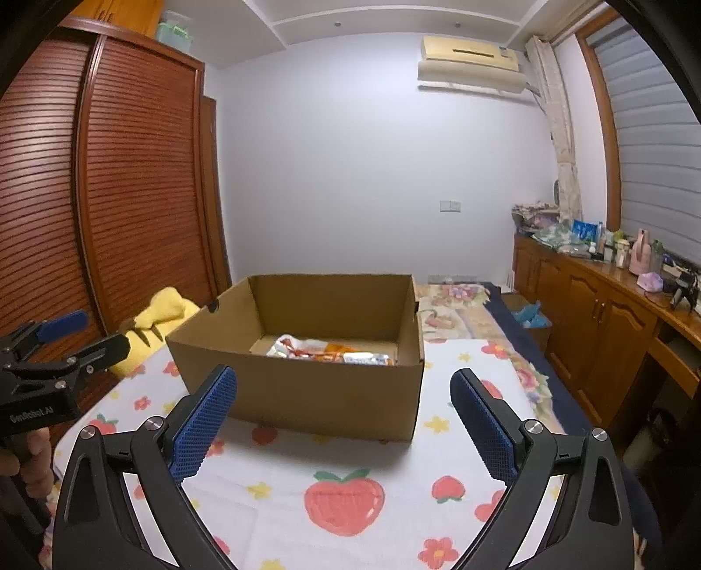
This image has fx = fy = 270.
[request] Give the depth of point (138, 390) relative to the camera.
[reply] Its depth is about 0.35 m.
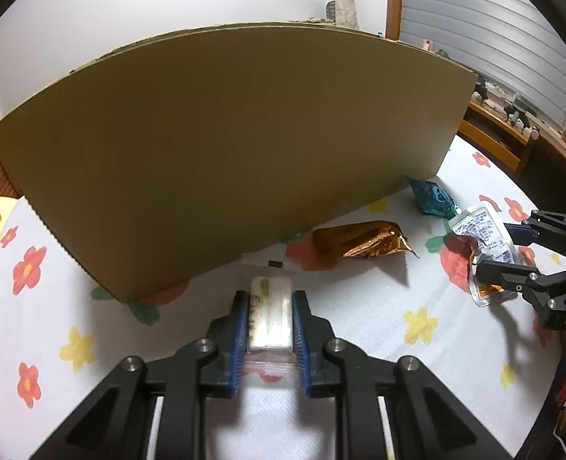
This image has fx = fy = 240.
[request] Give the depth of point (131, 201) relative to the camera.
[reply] Its depth is about 0.08 m.
